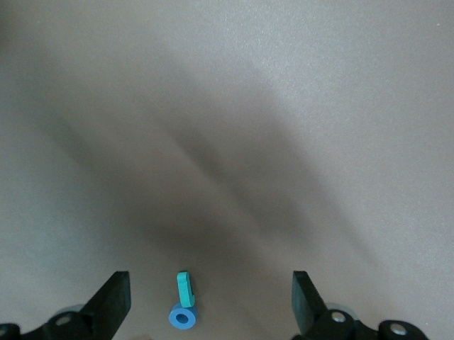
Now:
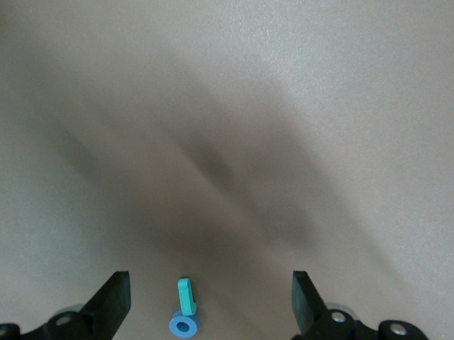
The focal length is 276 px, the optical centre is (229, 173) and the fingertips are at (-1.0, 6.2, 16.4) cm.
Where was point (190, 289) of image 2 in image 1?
[188, 282]
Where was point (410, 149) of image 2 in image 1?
[392, 148]
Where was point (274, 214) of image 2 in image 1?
[267, 210]
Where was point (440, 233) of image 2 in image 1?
[421, 226]
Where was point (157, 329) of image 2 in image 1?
[158, 321]
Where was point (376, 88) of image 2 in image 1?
[360, 91]
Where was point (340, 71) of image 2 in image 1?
[327, 77]
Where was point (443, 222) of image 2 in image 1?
[424, 216]
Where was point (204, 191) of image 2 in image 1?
[202, 188]
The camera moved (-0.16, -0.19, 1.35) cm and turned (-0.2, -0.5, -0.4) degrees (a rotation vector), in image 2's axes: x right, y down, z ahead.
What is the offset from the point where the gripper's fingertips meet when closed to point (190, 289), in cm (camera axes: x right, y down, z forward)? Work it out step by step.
In image 1: (188, 282)
Lens distortion: small
Corrected for the turn = (188, 282) rotated by (0.2, 0.5, 0.4) degrees = (190, 280)
Disparity in y = 280 - 289 = -9 px, too small to triangulate
Depth ≈ 22.8 cm
Right of the camera = (x - centre x) × depth / focal length = (190 - 229) × 22.8 / 276 = -3.2 cm
Down from the camera = (y - centre y) × depth / focal length = (289 - 173) × 22.8 / 276 = 9.6 cm
Offset = (right, down, depth) - fingertips = (-3.2, 9.6, 22.8) - (-1.0, 6.2, 16.4) = (-2.2, 3.4, 6.4) cm
Would closing now pinch that exact spot? no
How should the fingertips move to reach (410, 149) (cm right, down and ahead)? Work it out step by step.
In image 1: (392, 148)
Lens distortion: small
Corrected for the turn = (392, 148) rotated by (0.2, 0.5, 0.4) degrees = (395, 148)
Disparity in x = 395 - 410 = -15 px
Pixels from centre = 395 - 229 = 166 px
Depth = (focal length × move right - pixels from centre × move ahead) / disparity = (276 × (-0.16) - 166 × 1.35) / (-15) = (-44.16 - 224.1) / (-15) = -268.26 / (-15) = 17.9 cm
Right of the camera ≈ 11.9 cm
Down from the camera ≈ -1.6 cm
Offset = (right, down, depth) - fingertips = (11.9, -1.6, 17.9) - (-1.0, 6.2, 16.4) = (12.9, -7.8, 1.5) cm
Would closing now pinch that exact spot? no
